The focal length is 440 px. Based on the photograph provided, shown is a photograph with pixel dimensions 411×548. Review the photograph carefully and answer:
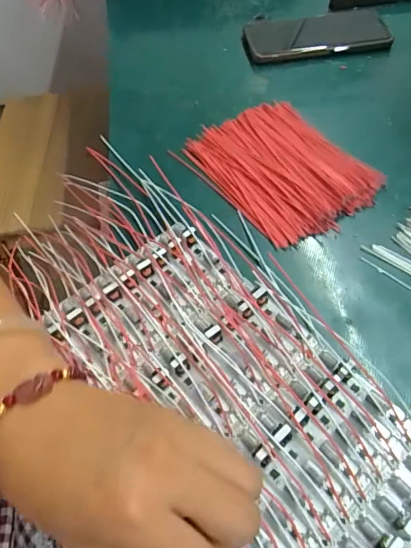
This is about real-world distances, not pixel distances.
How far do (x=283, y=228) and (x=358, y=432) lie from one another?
0.540ft

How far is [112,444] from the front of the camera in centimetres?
18.2

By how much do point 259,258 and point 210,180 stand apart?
0.099 metres

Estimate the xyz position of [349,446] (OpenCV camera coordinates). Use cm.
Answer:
(8.4, 10.2, 25.8)

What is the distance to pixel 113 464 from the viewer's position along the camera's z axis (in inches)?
6.89

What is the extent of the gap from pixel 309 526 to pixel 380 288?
169 mm

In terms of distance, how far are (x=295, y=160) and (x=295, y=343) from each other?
17.0 centimetres

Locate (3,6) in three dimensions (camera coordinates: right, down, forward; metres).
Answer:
(-0.745, -0.988, 1.619)

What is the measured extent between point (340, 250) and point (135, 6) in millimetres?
525

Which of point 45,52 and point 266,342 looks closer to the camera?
point 266,342

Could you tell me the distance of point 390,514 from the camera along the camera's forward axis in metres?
0.237

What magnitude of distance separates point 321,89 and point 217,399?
427mm

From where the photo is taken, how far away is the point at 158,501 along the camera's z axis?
0.558 ft

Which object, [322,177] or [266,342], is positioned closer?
[266,342]

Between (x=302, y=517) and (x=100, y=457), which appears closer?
(x=100, y=457)

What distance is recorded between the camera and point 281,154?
387 mm

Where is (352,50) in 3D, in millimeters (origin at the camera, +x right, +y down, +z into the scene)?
(165, -251, 492)

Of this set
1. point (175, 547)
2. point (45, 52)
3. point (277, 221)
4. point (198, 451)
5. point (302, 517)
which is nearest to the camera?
point (175, 547)

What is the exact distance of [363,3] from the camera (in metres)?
0.541

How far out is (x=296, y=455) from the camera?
25.8 cm

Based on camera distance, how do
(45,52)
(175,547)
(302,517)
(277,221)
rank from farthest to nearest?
(45,52)
(277,221)
(302,517)
(175,547)

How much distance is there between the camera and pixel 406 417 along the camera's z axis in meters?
0.267

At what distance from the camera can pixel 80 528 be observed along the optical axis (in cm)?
17.0
